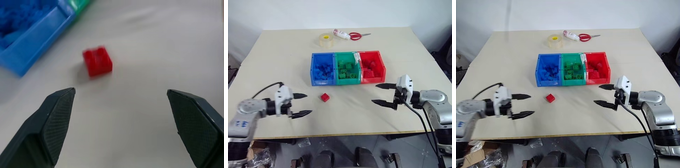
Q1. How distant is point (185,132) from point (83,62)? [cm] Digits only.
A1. 15.3

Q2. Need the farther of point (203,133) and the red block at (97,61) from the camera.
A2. red block at (97,61)

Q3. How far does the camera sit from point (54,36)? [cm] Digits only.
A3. 19.9

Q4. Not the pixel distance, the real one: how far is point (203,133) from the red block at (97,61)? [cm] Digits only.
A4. 14.2

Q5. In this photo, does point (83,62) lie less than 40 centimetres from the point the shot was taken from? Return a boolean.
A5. true

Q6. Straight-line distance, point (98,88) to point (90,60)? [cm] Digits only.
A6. 4.0

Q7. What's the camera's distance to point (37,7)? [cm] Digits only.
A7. 22.5

